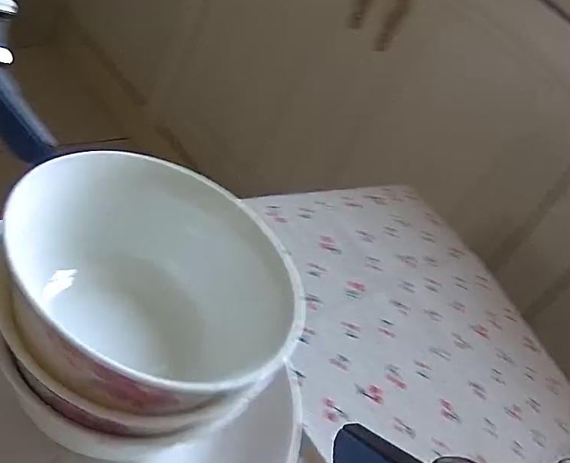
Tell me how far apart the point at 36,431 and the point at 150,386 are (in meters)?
0.100

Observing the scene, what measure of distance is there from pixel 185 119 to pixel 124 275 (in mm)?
1051

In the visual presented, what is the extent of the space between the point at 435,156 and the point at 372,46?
0.200m

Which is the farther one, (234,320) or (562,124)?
(562,124)

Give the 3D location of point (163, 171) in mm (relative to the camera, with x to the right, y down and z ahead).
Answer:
(-48, -24, 221)

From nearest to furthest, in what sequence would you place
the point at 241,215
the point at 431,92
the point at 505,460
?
the point at 241,215
the point at 505,460
the point at 431,92

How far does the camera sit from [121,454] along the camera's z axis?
177 mm

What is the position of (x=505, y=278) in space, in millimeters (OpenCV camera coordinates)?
(317, 59, 763)

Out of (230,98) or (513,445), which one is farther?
(230,98)

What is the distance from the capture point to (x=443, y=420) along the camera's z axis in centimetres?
35.7

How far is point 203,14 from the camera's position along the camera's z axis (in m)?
1.120

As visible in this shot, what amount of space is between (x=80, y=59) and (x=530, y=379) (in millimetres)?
1447

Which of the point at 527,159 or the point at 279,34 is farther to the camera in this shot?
the point at 279,34

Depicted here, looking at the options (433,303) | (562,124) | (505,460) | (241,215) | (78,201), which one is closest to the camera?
(78,201)

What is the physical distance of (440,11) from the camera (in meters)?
0.763

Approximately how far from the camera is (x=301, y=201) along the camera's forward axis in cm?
46.4

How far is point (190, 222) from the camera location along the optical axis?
225 mm

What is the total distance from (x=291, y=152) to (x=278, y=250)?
2.678 feet

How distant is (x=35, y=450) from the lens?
0.204 meters

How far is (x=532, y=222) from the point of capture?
0.722 meters

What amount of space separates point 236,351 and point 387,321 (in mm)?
221

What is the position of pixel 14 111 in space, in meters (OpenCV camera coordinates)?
(-0.098, -0.047, 0.190)

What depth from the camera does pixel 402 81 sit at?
835 mm
